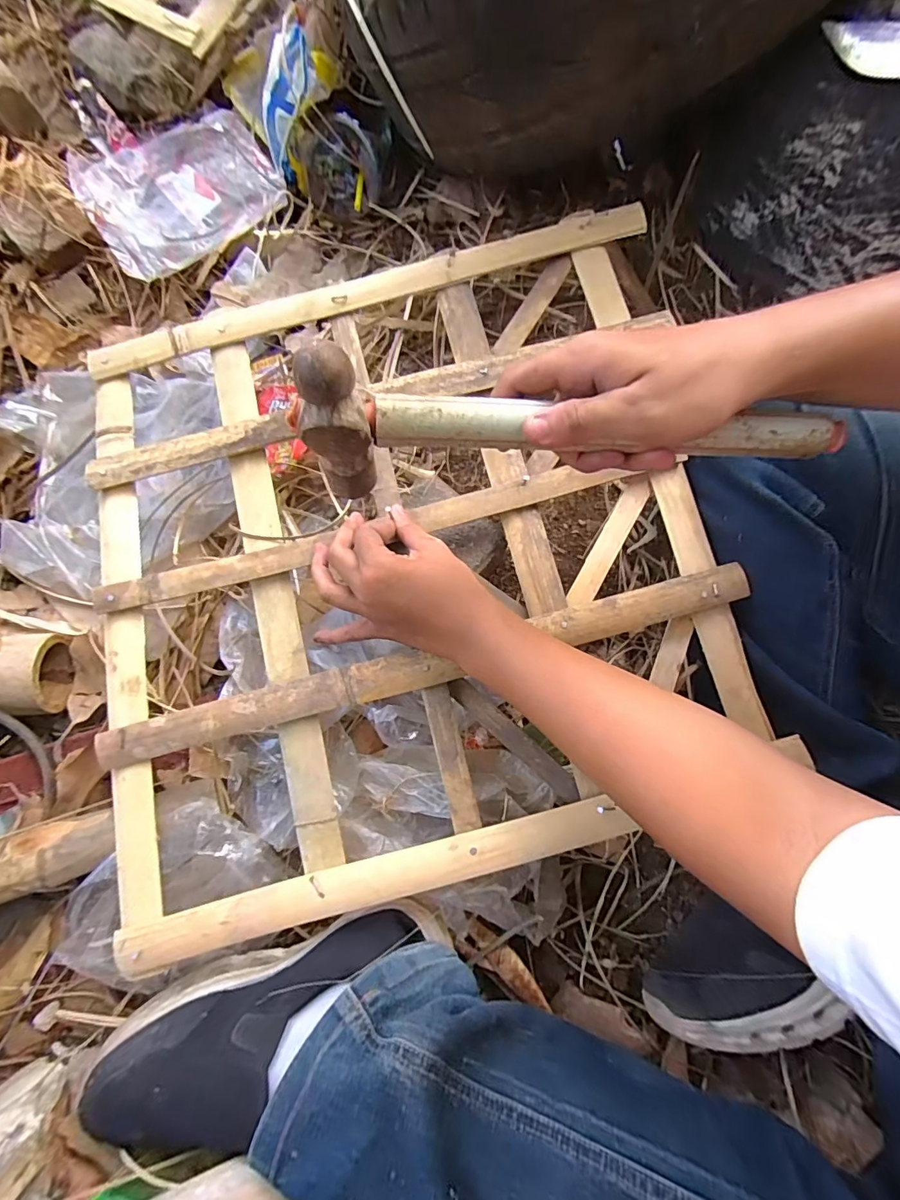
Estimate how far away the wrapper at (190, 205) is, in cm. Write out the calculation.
Edges: (94, 227), (256, 142)
Real span across the line of sight ≈ 21.2 cm
Span in pixels = √((256 − 94)² + (227 − 142)²) = 183 px
Focal length ≈ 470 px
Distance from the camera = focal length × real span / span in pixels = 470 × 21.2 / 183 = 54.4 cm
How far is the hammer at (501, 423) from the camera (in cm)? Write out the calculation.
Edges: (292, 367), (836, 447)
Real span across the line of sight ≈ 29.5 cm
Span in pixels = √((836 − 292)² + (447 − 367)²) = 550 px
Distance from the camera = focal length × real span / span in pixels = 470 × 29.5 / 550 = 25.2 cm
